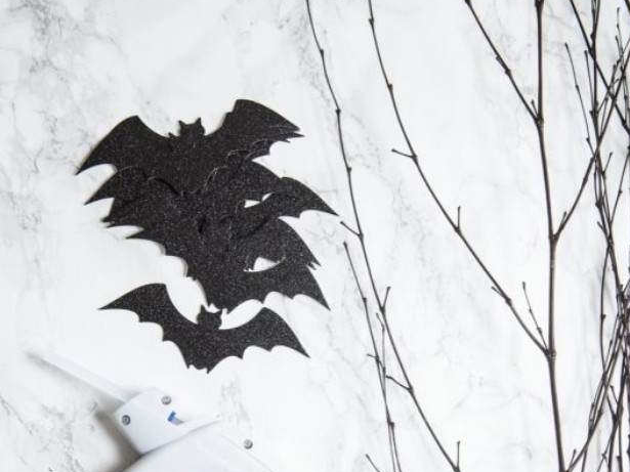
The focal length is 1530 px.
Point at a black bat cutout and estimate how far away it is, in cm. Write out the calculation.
Pixel: (231, 234)
Endpoints: (114, 205), (313, 258)
Size in the image = √((313 - 114)² + (258 - 205)²) = 206 px
True size ≈ 12.0 cm
Depth = focal length · true size / size in the image = 1530 · 12.0 / 206 = 89.1 cm
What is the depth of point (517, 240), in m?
0.987
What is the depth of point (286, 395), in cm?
90.8
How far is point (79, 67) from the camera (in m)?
0.854
